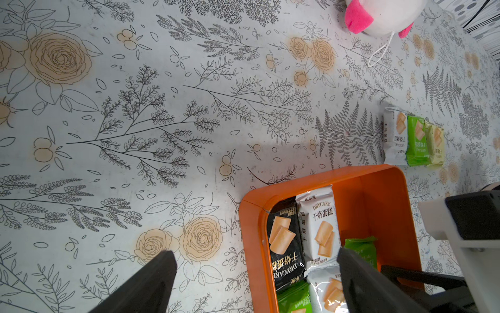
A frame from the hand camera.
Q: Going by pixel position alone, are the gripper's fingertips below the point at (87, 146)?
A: Yep.
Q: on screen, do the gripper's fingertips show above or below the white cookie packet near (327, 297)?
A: In the photo, the gripper's fingertips are above the white cookie packet near (327, 297).
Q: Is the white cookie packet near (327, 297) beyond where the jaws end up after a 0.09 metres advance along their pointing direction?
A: Nope
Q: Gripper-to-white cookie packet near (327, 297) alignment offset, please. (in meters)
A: 0.075 metres right and 0.111 metres down, then it's aligned.
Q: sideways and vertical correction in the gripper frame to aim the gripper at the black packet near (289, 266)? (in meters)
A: The alignment correction needed for the black packet near (289, 266) in the tool frame is 0.033 metres right and 0.071 metres down.
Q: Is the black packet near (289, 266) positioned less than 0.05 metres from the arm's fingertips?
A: Nope
